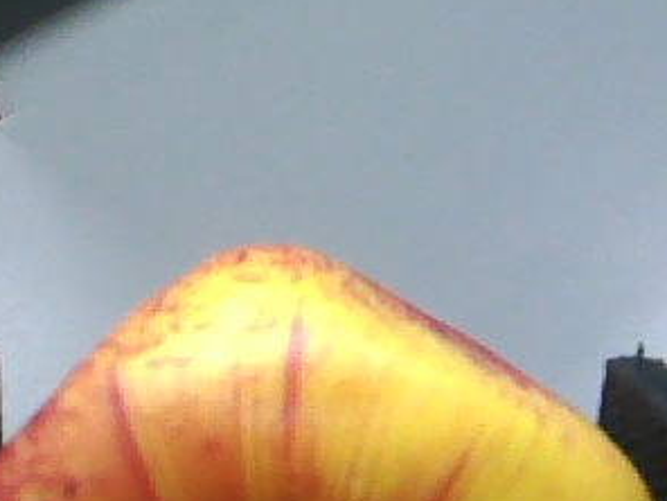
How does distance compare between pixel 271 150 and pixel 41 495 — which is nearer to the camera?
pixel 41 495

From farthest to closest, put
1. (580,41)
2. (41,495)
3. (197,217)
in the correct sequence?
(580,41)
(197,217)
(41,495)

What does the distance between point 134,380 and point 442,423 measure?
2.5cm

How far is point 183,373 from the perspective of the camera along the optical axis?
3.61 inches

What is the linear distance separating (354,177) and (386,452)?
146.0cm

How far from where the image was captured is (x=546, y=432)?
0.09m

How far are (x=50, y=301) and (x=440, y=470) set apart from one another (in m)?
1.42

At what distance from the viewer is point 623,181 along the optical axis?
59.03 inches

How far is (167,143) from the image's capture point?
161.3 centimetres

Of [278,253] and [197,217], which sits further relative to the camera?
[197,217]

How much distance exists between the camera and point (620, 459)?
0.325 feet

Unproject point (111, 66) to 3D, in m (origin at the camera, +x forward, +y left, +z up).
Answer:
(1.722, 0.348, 0.288)

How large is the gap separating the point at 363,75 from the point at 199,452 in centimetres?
160.0

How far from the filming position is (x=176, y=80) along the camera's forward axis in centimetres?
169.2

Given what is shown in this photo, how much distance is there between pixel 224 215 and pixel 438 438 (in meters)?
1.44

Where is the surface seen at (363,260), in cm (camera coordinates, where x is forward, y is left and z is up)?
(145.8, -4.0, -1.3)

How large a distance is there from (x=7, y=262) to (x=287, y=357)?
1.48m

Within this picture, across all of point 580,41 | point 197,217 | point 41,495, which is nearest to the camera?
point 41,495

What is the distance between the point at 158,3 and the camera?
180.7 centimetres

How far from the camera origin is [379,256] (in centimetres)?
146.0

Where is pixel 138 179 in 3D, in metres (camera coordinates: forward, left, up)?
(1.576, 0.277, 0.101)

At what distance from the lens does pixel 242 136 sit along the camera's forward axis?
5.279ft
